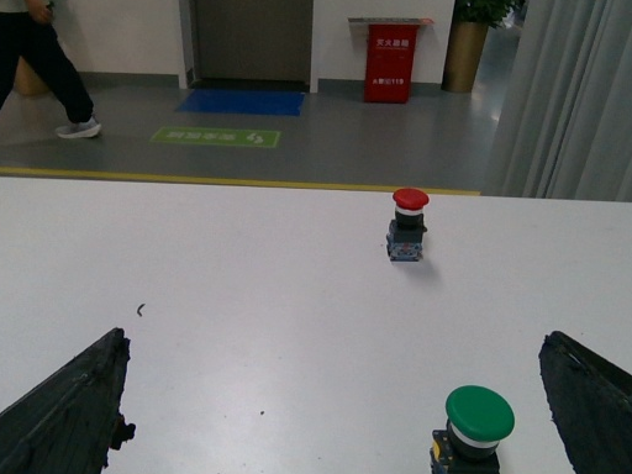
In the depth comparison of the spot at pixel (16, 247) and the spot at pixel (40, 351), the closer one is the spot at pixel (40, 351).
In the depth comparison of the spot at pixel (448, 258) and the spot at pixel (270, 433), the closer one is the spot at pixel (270, 433).
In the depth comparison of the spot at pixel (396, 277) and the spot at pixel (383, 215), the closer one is the spot at pixel (396, 277).
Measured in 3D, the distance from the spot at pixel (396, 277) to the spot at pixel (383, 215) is 129 mm.
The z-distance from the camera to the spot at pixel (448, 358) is 421 mm.
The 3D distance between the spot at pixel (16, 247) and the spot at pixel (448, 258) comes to 489 mm.
